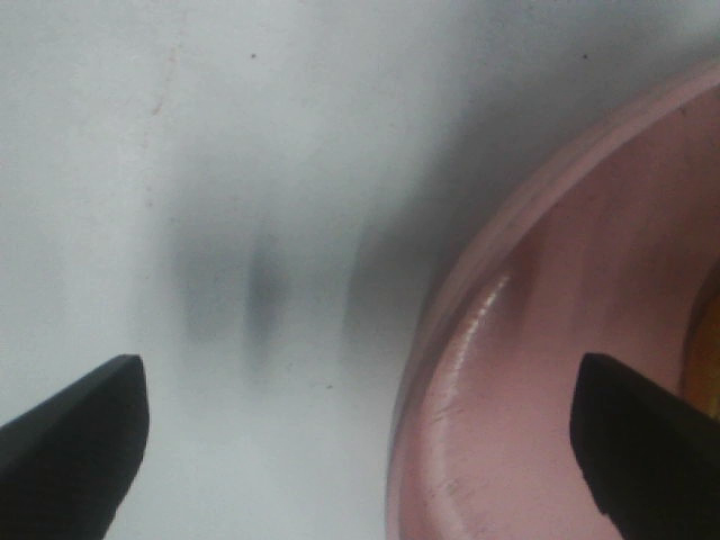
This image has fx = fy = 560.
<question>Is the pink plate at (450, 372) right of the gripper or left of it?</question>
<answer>right</answer>
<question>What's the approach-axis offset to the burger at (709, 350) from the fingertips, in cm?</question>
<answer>2.3 centimeters</answer>
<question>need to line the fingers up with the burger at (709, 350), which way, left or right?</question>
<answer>right</answer>
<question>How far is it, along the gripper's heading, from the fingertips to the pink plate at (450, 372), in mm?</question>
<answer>27 millimeters</answer>
